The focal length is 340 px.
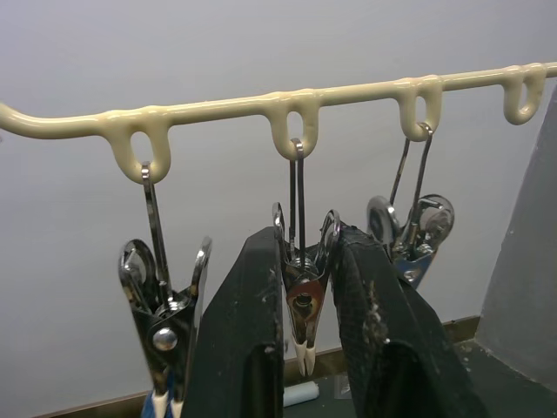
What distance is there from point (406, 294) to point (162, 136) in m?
0.09

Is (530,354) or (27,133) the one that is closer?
(27,133)

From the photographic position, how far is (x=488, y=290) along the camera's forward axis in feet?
3.37

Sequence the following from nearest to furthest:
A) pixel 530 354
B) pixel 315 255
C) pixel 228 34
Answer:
1. pixel 315 255
2. pixel 228 34
3. pixel 530 354

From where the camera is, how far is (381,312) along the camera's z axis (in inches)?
2.50

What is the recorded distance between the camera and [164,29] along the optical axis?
58.4cm

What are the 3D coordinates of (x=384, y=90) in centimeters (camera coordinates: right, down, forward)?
(3.9, -4.2, 12.6)

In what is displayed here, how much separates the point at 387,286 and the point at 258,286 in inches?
1.03

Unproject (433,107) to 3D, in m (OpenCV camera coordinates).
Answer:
(0.061, -0.038, 0.134)

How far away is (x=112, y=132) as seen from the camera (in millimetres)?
107

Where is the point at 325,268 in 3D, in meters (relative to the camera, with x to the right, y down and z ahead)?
(0.013, 0.017, 0.093)

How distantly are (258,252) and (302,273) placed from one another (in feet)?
0.06

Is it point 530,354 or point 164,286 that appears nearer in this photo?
point 164,286

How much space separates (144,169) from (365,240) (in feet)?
0.25

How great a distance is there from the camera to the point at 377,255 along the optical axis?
3.11 inches

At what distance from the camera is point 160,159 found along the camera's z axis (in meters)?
0.12

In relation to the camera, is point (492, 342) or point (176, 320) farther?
point (492, 342)

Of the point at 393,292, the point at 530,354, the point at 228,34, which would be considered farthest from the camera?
the point at 530,354

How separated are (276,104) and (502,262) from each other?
3.596 ft

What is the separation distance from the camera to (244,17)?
0.60m

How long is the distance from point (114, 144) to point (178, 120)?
0.072 feet

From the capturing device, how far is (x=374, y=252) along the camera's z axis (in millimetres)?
80

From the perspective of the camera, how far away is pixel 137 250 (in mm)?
126
